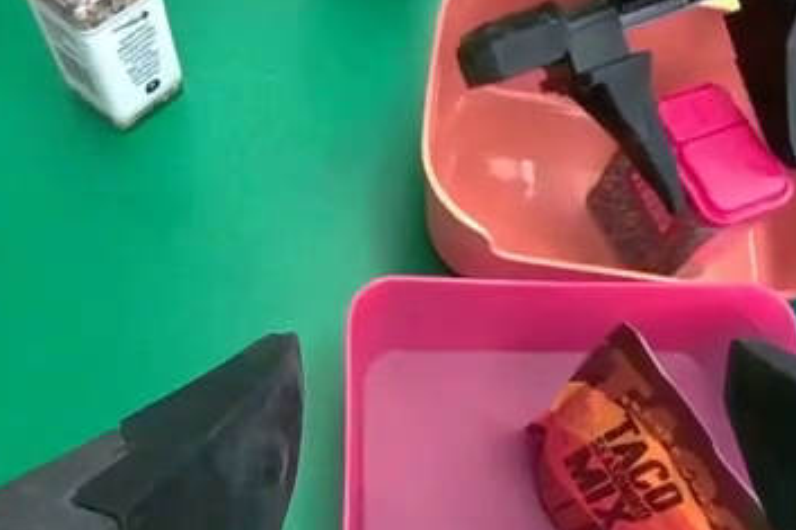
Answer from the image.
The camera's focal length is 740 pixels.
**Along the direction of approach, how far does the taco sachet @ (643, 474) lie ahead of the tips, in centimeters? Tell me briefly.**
Around 11.4 centimetres forward.

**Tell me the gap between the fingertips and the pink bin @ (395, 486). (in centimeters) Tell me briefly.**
I estimate 22.2 centimetres.

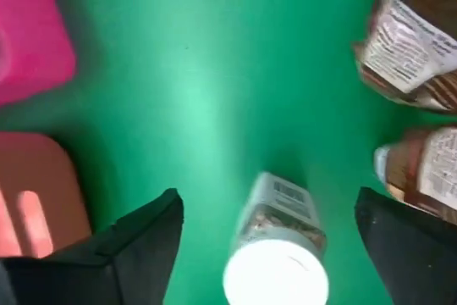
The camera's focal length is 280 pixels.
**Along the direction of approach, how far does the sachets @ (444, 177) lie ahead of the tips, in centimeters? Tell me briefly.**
Around 3.9 centimetres forward.

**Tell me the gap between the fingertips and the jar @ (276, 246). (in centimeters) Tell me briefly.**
I estimate 2.3 centimetres.

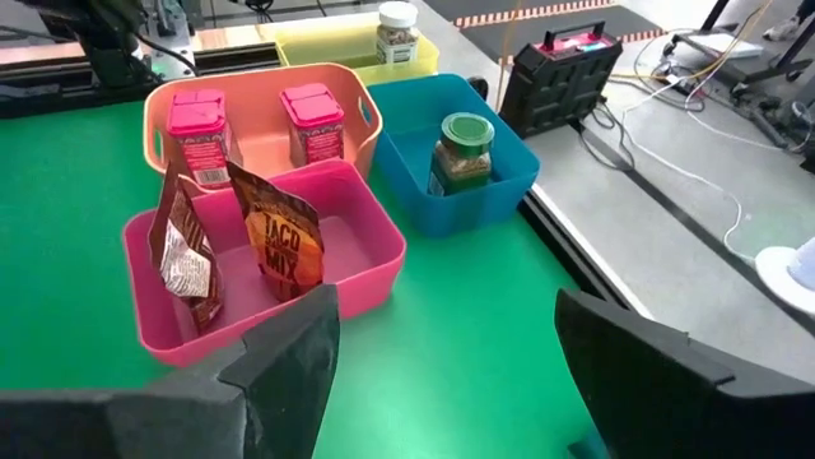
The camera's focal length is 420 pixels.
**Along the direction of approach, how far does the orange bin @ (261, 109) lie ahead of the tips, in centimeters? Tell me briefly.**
Around 38.4 centimetres forward.

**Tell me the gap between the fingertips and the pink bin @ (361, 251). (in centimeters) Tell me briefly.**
I estimate 28.5 centimetres.

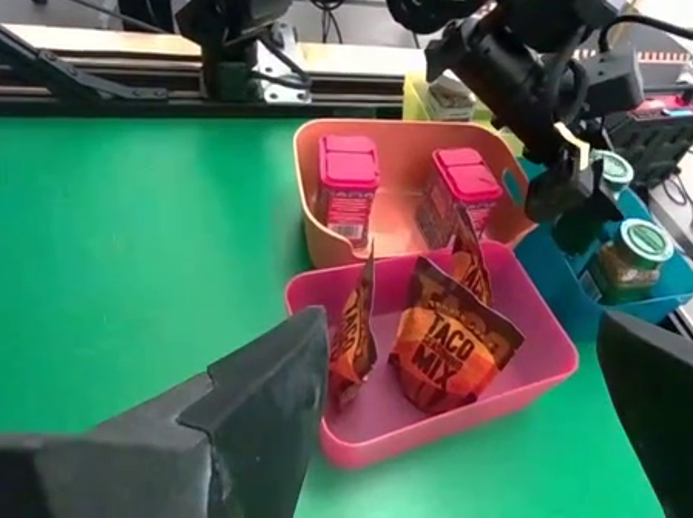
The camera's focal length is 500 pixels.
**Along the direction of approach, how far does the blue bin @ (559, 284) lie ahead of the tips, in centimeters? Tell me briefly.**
Around 28.7 centimetres forward.

